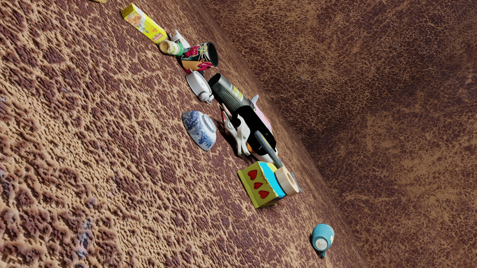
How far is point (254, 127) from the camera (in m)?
1.156
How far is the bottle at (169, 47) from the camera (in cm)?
104.0
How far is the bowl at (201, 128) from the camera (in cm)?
86.2
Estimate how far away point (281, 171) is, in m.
1.115
